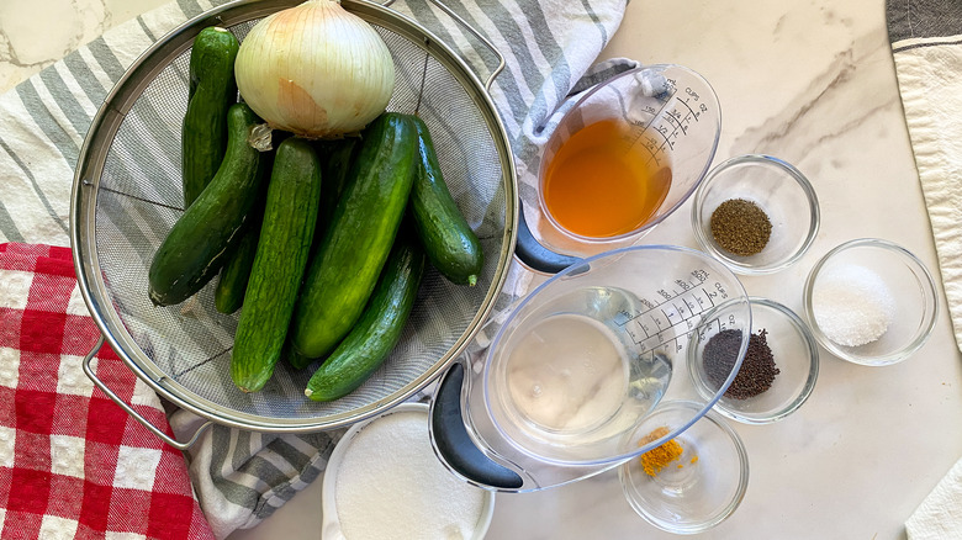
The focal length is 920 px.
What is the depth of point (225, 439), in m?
0.50
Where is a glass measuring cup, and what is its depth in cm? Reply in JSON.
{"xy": [585, 369], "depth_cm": 46.6}
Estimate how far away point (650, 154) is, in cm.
49.9
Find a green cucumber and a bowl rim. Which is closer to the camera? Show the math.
Green cucumber: at (278, 264), depth ≈ 44.3 cm
Bowl rim: at (923, 284), depth ≈ 52.5 cm
Comparison: 44.3 < 52.5
Answer: green cucumber
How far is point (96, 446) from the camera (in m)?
0.49
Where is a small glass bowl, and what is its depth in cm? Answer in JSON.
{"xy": [871, 302], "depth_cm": 52.9}
